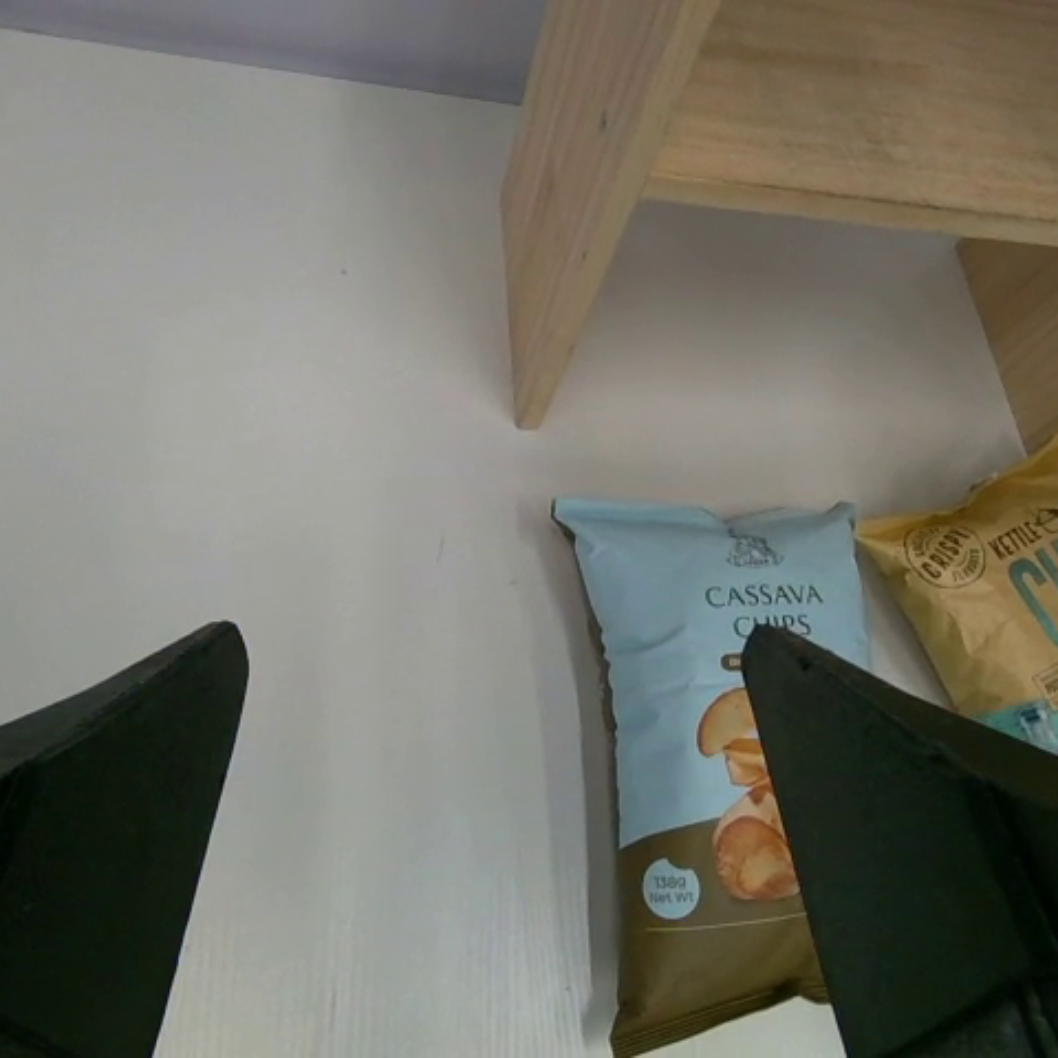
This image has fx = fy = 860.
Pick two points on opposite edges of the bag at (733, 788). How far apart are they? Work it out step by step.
Actual span ≈ 25.1 cm
Edges: (704, 513), (757, 1008)
Apparent span = √((757 - 704)² + (1008 - 513)²) = 498 px
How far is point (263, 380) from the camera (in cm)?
53.2
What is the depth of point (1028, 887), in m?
0.071
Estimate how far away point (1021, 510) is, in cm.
50.5
